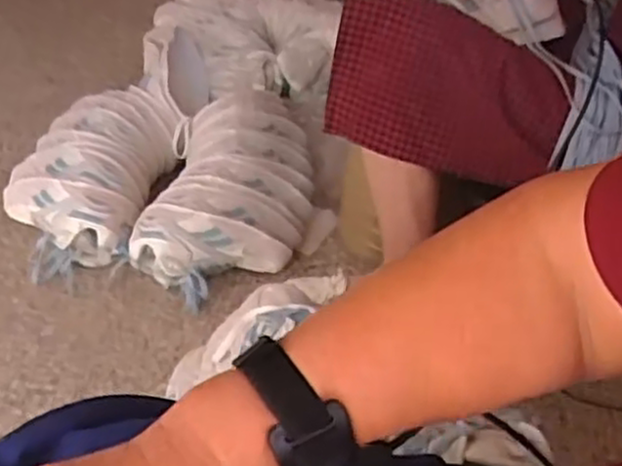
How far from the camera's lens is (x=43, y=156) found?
1.21m

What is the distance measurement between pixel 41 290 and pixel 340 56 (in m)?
0.56

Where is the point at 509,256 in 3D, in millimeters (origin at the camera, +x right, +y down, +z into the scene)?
(87, 11, 336)

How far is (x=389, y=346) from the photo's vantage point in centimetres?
33.8

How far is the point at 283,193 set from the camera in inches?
46.27

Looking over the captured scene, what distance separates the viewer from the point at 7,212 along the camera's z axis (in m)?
1.22

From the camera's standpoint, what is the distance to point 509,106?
88.0cm

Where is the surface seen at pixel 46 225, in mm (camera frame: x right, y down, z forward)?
(-384, -11, 1120)

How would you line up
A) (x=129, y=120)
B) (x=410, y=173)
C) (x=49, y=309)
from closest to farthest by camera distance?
(x=410, y=173) < (x=49, y=309) < (x=129, y=120)

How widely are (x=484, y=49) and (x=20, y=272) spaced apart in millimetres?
728

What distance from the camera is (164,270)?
1.09 meters

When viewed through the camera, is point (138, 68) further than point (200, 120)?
Yes

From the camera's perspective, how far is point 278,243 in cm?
112.1

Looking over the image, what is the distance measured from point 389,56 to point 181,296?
18.62 inches

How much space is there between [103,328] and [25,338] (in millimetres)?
103

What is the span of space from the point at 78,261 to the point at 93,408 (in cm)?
69.5

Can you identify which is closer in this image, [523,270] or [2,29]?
[523,270]

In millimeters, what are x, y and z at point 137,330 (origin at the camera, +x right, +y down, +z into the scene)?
(-243, 137, 1076)

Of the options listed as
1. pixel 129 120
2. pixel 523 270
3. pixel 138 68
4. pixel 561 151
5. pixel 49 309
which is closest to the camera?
pixel 523 270

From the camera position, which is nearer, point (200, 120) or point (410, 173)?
point (410, 173)

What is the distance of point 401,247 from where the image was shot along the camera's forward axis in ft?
3.56

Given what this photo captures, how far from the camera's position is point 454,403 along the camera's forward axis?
13.59 inches

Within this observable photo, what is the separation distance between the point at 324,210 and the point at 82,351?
1.508 ft
